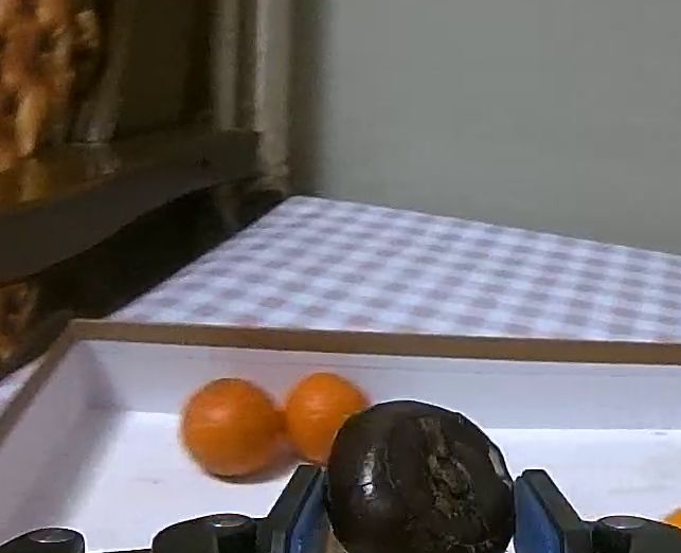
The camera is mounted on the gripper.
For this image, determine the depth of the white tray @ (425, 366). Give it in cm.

33.2

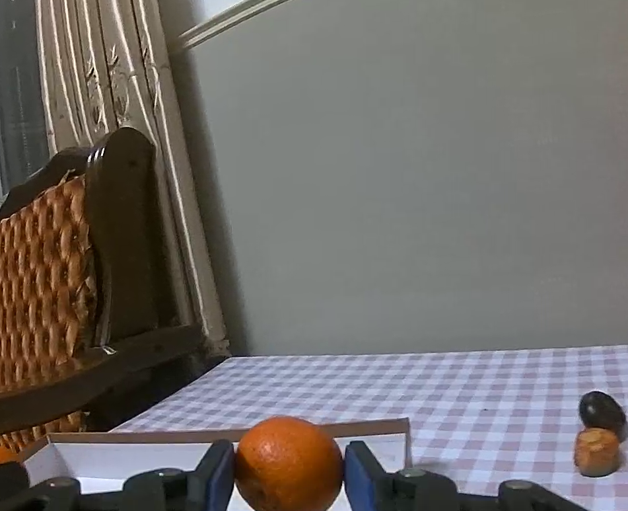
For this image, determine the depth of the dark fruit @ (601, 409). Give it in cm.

29.0

